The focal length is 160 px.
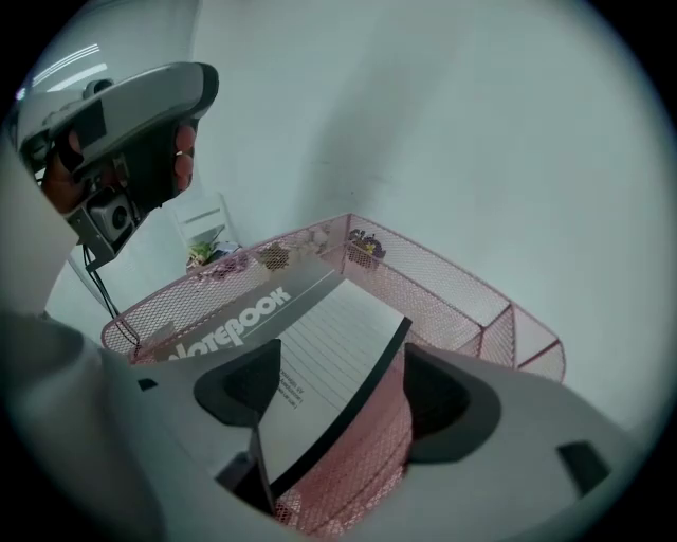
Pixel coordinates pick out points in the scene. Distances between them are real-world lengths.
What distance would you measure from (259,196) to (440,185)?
69.6cm

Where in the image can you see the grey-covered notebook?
(316,340)

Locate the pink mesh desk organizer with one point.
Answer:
(423, 285)

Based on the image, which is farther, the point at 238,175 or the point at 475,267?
the point at 238,175

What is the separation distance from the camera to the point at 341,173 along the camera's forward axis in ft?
1.342

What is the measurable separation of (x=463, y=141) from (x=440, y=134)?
4.8 centimetres

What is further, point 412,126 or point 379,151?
point 379,151

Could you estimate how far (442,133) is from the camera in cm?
23.1

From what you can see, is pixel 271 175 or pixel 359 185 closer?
pixel 359 185

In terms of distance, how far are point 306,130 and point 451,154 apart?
41.8 centimetres

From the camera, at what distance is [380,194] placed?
1.228 ft

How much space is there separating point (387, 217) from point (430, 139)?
0.205 metres

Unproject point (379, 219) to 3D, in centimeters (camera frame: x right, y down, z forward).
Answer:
(10.6, -12.6, 40.5)

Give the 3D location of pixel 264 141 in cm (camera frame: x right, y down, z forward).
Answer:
(-29.2, -49.8, 50.2)

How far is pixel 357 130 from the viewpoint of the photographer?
328 mm

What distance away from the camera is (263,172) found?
57.4 cm

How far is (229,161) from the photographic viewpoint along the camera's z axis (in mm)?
678

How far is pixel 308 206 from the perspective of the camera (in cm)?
52.3

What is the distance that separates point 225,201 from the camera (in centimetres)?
82.5
